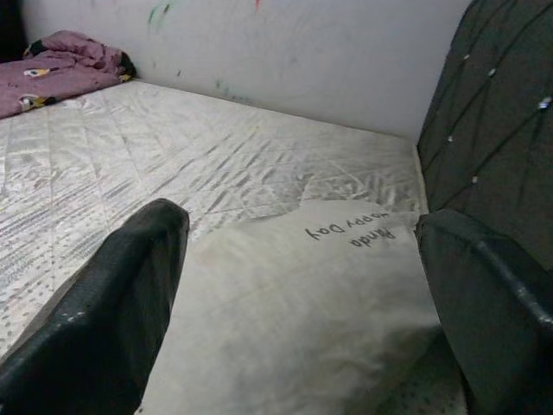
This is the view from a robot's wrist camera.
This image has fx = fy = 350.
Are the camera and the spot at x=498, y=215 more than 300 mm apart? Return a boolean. True
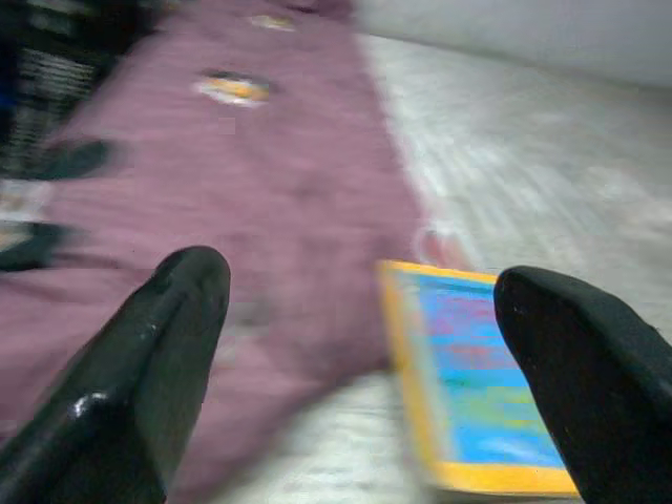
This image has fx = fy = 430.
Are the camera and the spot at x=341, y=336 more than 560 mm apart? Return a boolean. False
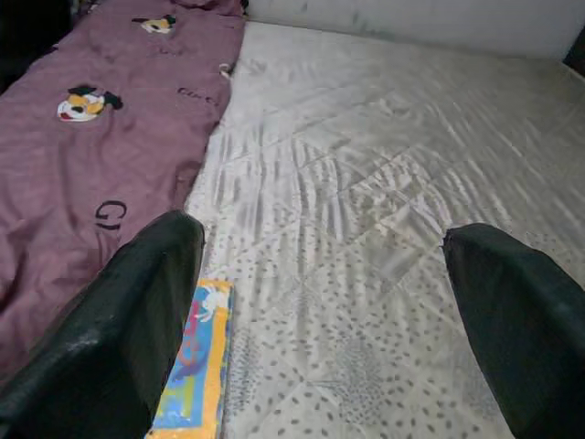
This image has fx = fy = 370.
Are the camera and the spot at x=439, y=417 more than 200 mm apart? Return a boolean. True
